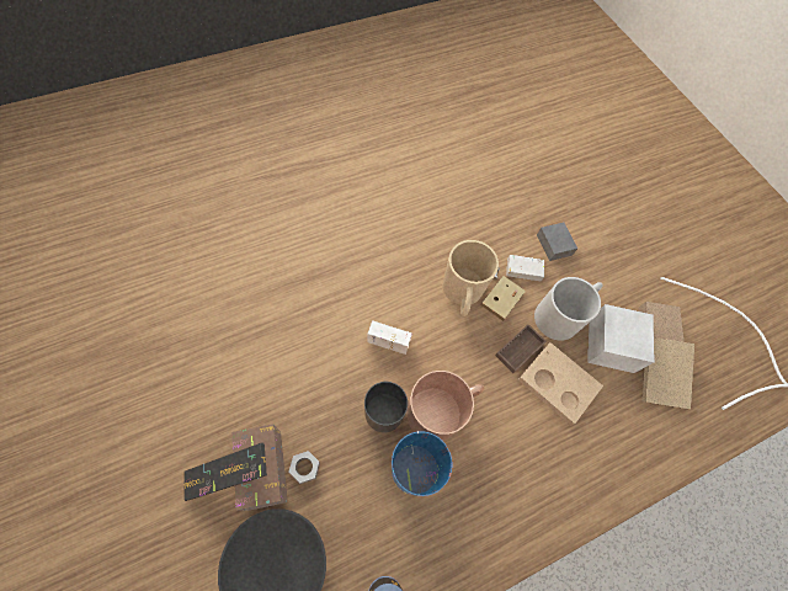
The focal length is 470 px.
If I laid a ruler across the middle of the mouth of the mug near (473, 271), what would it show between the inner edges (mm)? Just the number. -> 74
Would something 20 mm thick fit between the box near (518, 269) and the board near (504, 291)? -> No.
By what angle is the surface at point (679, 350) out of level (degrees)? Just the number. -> 17
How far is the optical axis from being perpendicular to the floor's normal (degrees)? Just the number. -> 64
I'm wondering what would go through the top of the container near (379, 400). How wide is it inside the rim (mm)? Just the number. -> 60
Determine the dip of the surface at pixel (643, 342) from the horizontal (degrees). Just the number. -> 0
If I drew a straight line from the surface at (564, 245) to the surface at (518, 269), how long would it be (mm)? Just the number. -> 99
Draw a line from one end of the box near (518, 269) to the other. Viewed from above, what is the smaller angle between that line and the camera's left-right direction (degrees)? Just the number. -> 9
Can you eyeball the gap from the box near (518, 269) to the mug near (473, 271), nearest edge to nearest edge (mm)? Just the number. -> 47
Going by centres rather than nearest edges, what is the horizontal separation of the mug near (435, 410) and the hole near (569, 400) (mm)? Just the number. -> 217
